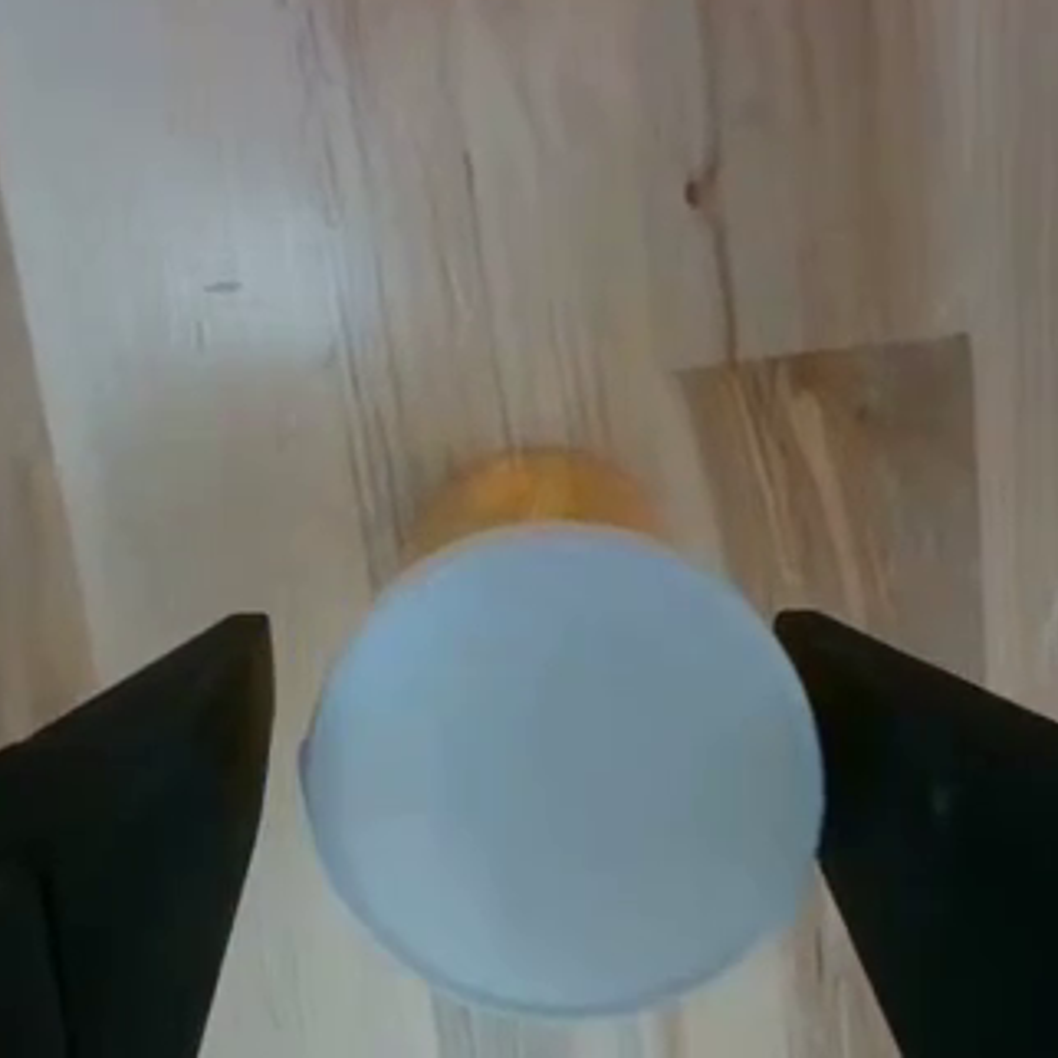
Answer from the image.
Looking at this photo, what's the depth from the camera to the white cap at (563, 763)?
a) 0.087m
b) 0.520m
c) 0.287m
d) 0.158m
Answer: a
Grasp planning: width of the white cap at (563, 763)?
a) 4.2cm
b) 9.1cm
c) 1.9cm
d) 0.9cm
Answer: a
